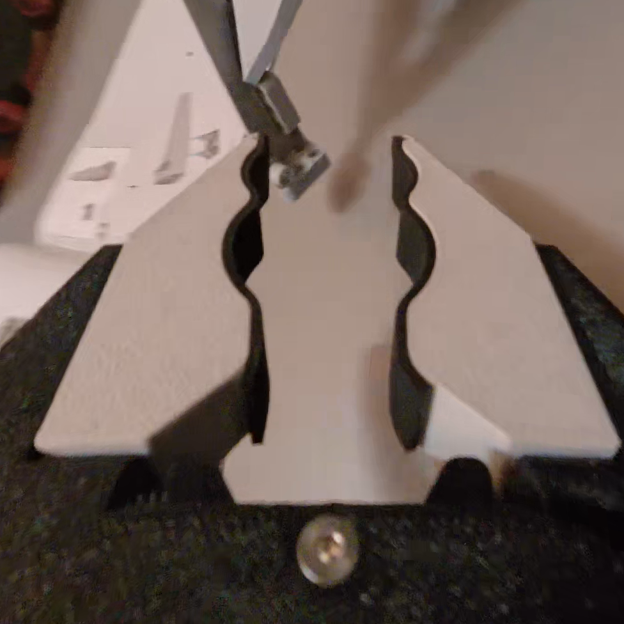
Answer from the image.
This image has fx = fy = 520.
the spot at pixel <109, 1> observed depth: 0.330 metres
the spot at pixel <489, 266> observed depth: 0.089 metres
the spot at pixel <517, 211> observed depth: 0.165 metres
the spot at pixel <235, 188> observed depth: 0.108 metres
the spot at pixel <331, 363> observed depth: 0.190 metres
the spot at pixel <465, 488> observed depth: 0.063 metres
